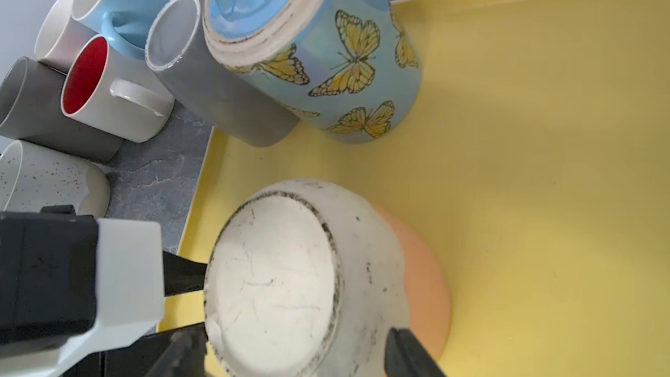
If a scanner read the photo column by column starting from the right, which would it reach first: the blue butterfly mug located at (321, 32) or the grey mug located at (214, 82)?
The blue butterfly mug
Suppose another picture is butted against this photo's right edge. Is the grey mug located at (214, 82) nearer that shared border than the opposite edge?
No
